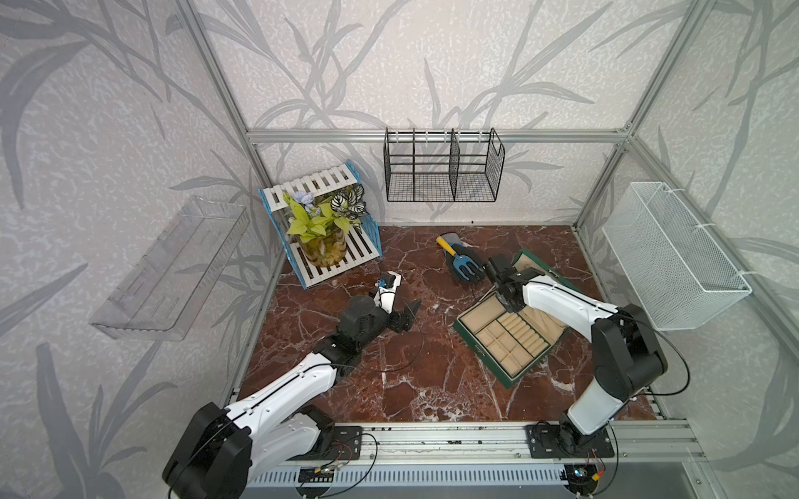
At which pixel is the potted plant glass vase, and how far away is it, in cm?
(321, 225), 88.1 cm
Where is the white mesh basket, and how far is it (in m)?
(681, 279), 0.646 m
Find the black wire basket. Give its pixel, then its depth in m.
(420, 166), 1.078 m
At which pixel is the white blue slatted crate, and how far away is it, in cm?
(363, 244), 114.3 cm
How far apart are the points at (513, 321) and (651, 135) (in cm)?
67.9
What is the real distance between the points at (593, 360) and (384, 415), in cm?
53.7
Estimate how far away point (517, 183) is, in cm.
113.7
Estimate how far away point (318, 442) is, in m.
0.645
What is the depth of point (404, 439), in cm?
76.5
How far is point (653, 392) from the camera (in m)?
0.864
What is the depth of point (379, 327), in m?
0.689
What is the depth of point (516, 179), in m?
1.123
